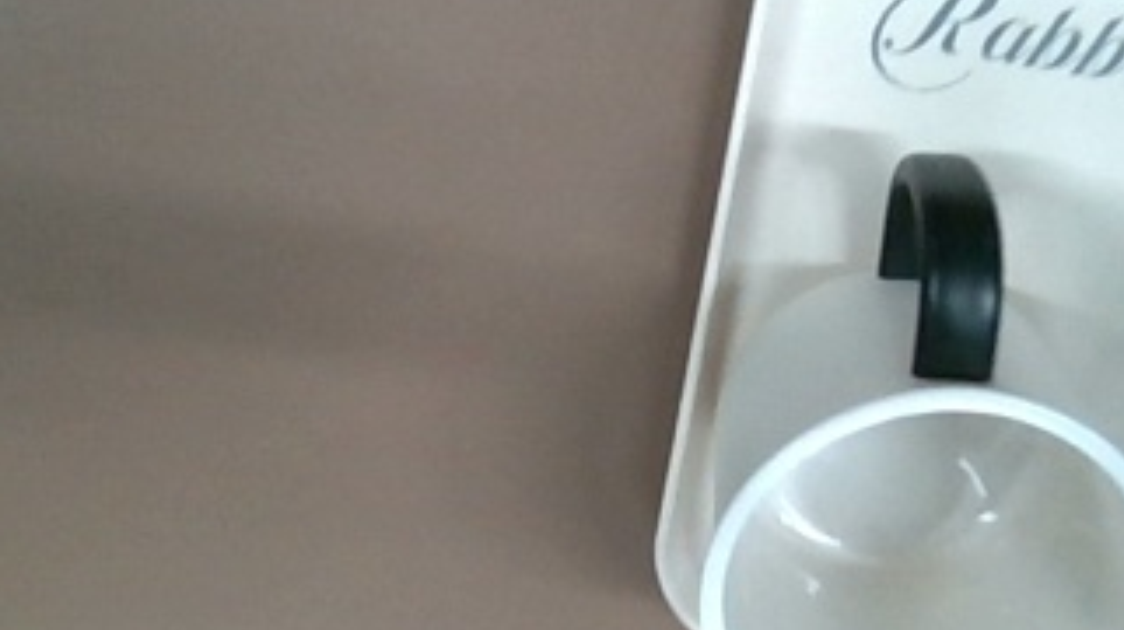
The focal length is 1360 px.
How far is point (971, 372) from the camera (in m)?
0.260
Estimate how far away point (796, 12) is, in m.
0.308
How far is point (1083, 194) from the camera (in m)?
0.323
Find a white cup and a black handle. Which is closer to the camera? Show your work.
White cup: at (940, 565), depth: about 35.3 cm
Black handle: at (940, 225), depth: about 25.9 cm
Compare the depths: 25.9 < 35.3
Closer: black handle
